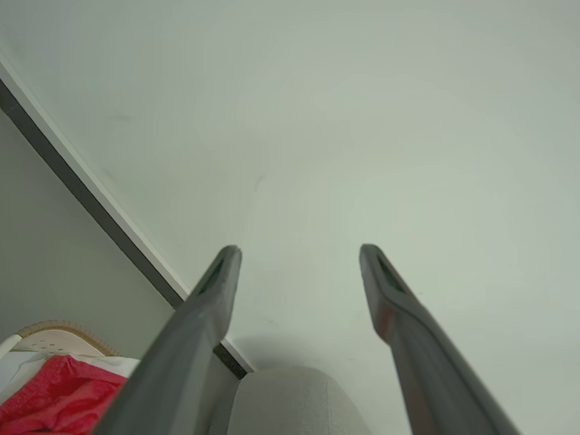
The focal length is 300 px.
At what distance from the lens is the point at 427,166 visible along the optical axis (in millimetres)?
554

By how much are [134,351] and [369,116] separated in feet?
2.177

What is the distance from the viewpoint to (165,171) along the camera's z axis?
1.923 ft

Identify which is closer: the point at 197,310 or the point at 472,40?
the point at 197,310

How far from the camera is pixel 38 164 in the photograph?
56.8 centimetres

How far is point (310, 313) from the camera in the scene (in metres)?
0.754

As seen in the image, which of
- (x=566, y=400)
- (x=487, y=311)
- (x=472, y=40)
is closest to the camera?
(x=472, y=40)

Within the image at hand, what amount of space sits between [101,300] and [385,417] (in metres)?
0.959

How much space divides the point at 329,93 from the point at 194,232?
397 millimetres

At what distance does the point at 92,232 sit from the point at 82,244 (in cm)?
3.9

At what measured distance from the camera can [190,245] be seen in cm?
67.2

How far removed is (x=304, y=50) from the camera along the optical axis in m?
0.476

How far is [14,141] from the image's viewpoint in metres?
0.540

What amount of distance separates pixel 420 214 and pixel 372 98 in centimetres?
25.5

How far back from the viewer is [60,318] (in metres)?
0.500

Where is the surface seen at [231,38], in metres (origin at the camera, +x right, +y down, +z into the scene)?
(-0.093, -0.284, 0.474)

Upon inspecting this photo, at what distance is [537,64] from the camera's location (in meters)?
0.462

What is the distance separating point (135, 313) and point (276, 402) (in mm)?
369

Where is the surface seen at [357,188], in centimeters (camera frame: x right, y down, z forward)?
(13.5, -5.8, 58.3)

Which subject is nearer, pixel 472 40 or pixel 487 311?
pixel 472 40

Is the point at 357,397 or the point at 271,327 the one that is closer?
the point at 271,327

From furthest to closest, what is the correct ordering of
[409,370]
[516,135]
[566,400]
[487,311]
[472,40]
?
[566,400], [487,311], [516,135], [472,40], [409,370]

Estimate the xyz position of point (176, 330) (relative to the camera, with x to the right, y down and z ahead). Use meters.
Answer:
(-0.027, 0.027, 0.070)
